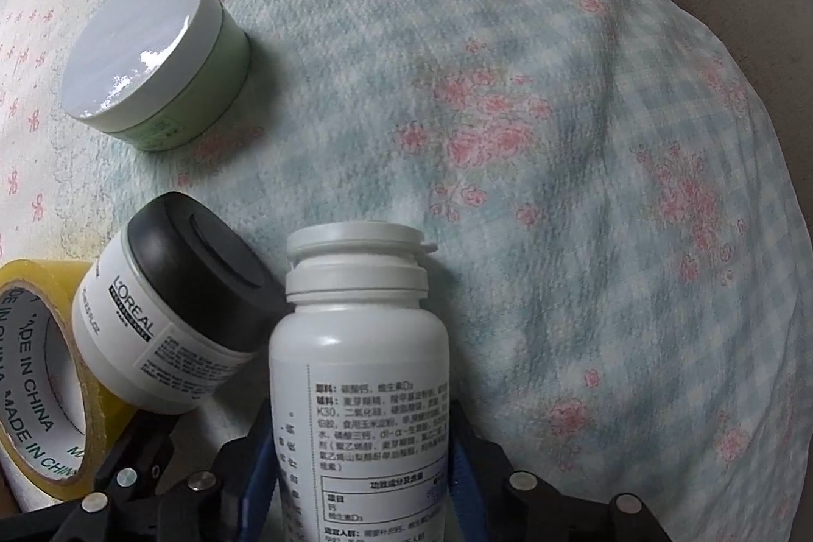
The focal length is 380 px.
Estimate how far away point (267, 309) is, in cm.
9.6
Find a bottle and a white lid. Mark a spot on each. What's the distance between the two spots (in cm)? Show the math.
Bottle: at (359, 364), depth ≈ 8.0 cm
White lid: at (363, 254), depth ≈ 8.8 cm
Offset in the image plane ≈ 2.5 cm
Depth offset = 8.8 - 8.0 = 0.8 cm
Distance = √(offset in the image plane² + depth offset²) = √(2.5² + 0.8²) = 2.6 cm
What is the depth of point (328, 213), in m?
0.116
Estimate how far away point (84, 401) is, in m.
0.093
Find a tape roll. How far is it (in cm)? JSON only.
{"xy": [55, 419], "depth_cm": 13.2}
